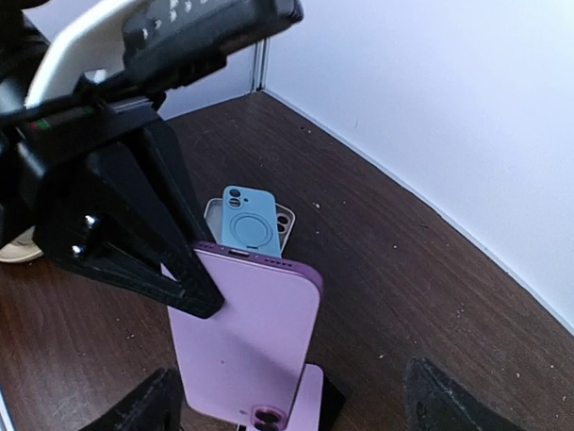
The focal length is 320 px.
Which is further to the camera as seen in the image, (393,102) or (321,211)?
(393,102)

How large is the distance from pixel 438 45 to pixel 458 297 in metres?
0.398

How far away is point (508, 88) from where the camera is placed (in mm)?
375

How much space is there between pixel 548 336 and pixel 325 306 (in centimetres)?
39.4

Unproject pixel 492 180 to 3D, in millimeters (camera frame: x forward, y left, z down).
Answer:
(459, -345, -57)

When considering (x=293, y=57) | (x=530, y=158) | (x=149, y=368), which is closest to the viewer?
(x=149, y=368)

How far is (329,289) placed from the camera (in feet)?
1.341

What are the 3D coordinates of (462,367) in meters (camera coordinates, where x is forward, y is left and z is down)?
(0.345, -0.231, 0.201)

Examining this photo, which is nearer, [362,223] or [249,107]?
[362,223]

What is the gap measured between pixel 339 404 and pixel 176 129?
1.820 feet

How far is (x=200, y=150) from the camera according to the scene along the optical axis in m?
0.566

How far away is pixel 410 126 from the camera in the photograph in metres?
0.541

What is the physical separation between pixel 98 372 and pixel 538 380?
1.942 ft

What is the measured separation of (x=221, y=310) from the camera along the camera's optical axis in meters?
0.135

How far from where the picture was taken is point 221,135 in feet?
1.986

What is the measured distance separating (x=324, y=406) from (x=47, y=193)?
31.0cm

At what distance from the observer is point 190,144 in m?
0.575

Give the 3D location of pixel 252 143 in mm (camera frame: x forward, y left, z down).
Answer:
(598, 67, -136)

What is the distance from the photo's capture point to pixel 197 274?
12.1cm

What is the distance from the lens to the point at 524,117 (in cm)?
37.4

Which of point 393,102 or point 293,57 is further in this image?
point 293,57

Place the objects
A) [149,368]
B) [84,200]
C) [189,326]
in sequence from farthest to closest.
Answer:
[149,368]
[189,326]
[84,200]

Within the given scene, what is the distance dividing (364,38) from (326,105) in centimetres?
18.0
